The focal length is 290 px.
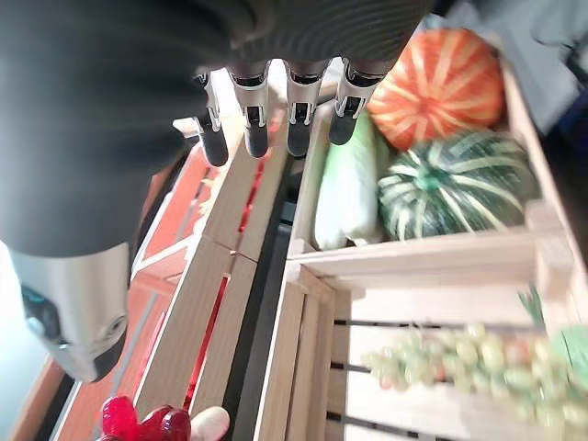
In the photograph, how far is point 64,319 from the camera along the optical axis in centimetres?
6.1

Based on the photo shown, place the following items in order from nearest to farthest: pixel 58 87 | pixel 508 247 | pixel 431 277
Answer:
1. pixel 58 87
2. pixel 508 247
3. pixel 431 277

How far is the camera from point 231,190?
0.52m

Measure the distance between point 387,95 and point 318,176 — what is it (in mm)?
193

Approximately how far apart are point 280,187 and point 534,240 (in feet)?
1.35

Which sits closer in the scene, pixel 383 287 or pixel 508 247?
pixel 508 247

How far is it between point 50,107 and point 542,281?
0.44 metres

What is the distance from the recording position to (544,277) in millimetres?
326

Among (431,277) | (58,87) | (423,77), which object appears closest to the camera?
(58,87)

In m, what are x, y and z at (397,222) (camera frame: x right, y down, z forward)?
(0.188, -0.024, 0.471)

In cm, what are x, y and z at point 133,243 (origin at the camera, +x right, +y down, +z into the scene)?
(-3.3, 0.1, 6.6)

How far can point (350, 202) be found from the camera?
1.702ft

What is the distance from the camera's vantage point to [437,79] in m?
0.49

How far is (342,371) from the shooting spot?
19.78 inches

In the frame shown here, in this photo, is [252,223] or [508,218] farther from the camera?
[252,223]

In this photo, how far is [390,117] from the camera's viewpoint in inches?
21.67

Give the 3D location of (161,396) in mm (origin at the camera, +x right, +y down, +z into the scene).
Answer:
(-146, 194, 362)

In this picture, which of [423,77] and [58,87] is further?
[423,77]

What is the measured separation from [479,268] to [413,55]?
38.6 centimetres

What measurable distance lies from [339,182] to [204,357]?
371 mm

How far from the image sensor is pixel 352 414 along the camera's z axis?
461 mm

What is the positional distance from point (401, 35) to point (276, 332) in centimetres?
40.9

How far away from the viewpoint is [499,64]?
1.589 feet
